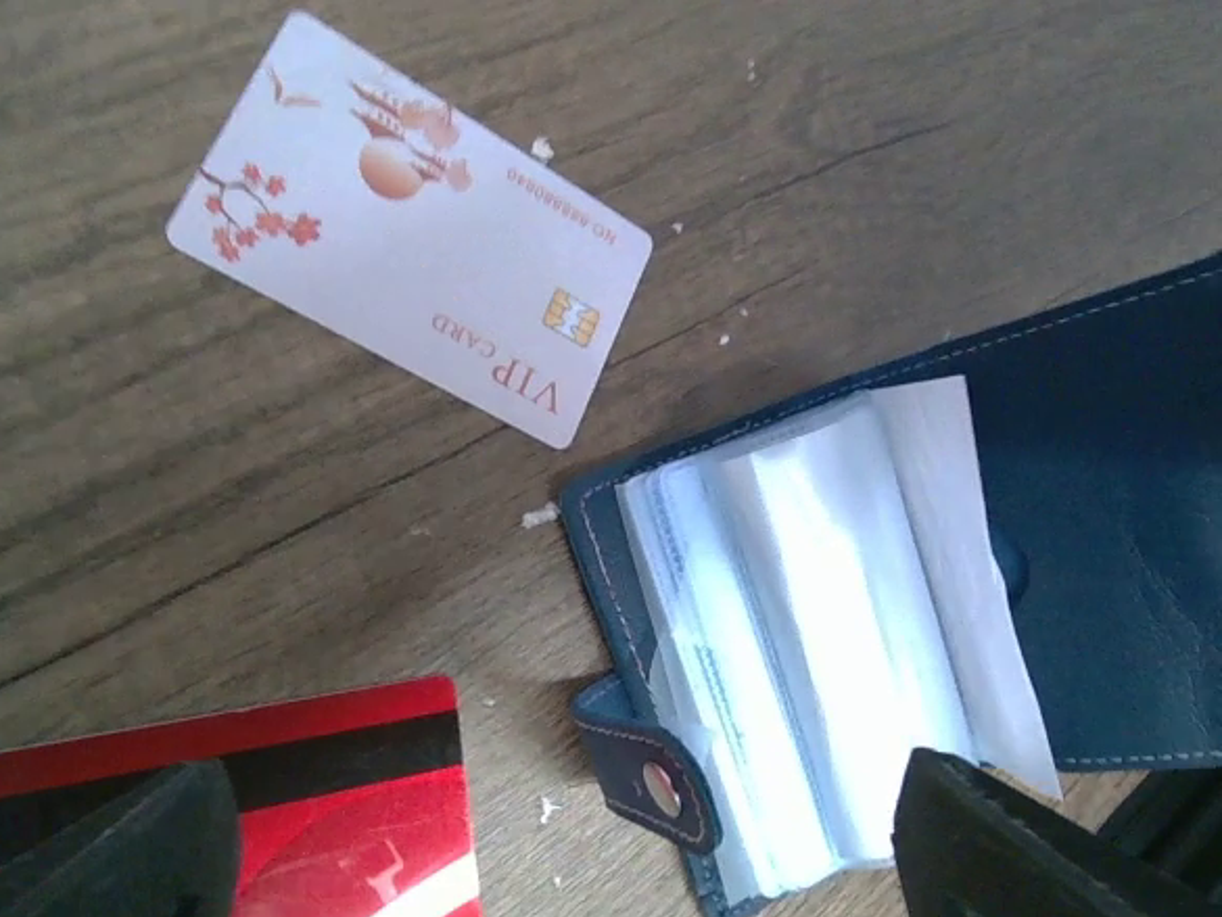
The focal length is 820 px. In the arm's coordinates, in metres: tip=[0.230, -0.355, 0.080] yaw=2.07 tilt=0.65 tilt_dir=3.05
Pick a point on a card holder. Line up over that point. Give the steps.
Card holder: at (1093, 395)
Going straight down, the gripper lands at: (428, 721)
Error right in the image: about 0.123 m
Error up in the image: about 0.063 m
Image right, in the arm's axes = (cos(yaw), sin(yaw)) = (cos(2.07), sin(2.07)) = (-0.479, 0.878)
Image up, in the arm's axes = (-sin(yaw), cos(yaw)) = (-0.878, -0.479)
Move = error right * image right + error up * image up = 0.123 * (-0.479, 0.878) + 0.063 * (-0.878, -0.479) = (-0.114, 0.078) m
New position = tip + move = (0.230, -0.355) + (-0.114, 0.078) = (0.116, -0.277) m
Length of the move = sqrt((-0.114)^2 + 0.078^2) = 0.138 m
Lined up before moving (within 0.02 m)? 0.138 >= 0.02, so no
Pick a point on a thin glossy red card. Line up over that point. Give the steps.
Thin glossy red card: at (356, 876)
Going straight down, the gripper lands at: (428, 721)
Error right in the image: about -0.013 m
Error up in the image: about -0.027 m
Image right, in the arm's axes = (cos(yaw), sin(yaw)) = (cos(2.07), sin(2.07)) = (-0.479, 0.878)
Image up, in the arm's axes = (-sin(yaw), cos(yaw)) = (-0.878, -0.479)
Move = error right * image right + error up * image up = -0.013 * (-0.479, 0.878) + (-0.027) * (-0.878, -0.479) = (0.030, 0.002) m
New position = tip + move = (0.230, -0.355) + (0.030, 0.002) = (0.260, -0.353) m
Length of the move = sqrt(0.030^2 + 0.002^2) = 0.030 m
Lined up before moving (within 0.02 m)? 0.030 >= 0.02, so no
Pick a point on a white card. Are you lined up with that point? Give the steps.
White card: at (347, 193)
Going straight down, the gripper lands at: (428, 721)
Error right in the image: about -0.017 m
Error up in the image: about 0.102 m
Image right, in the arm's axes = (cos(yaw), sin(yaw)) = (cos(2.07), sin(2.07)) = (-0.479, 0.878)
Image up, in the arm's axes = (-sin(yaw), cos(yaw)) = (-0.878, -0.479)
Move = error right * image right + error up * image up = -0.017 * (-0.479, 0.878) + 0.102 * (-0.878, -0.479) = (-0.081, -0.064) m
New position = tip + move = (0.230, -0.355) + (-0.081, -0.064) = (0.149, -0.419) m
Length of the move = sqrt((-0.081)^2 + (-0.064)^2) = 0.103 m
Lined up (within 0.02 m)? 0.103 >= 0.02, so no
